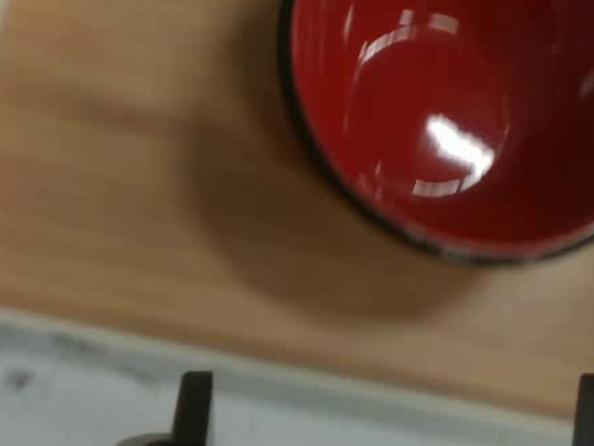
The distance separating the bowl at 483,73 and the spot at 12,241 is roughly 21.3 cm.
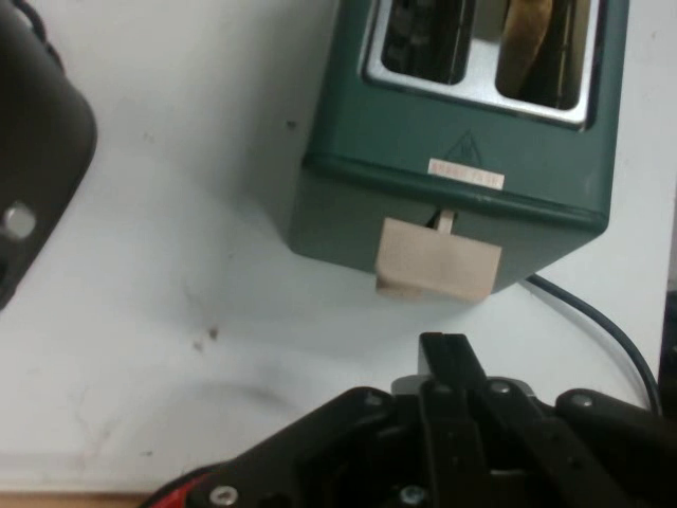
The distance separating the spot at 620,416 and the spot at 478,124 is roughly 15.1 cm.
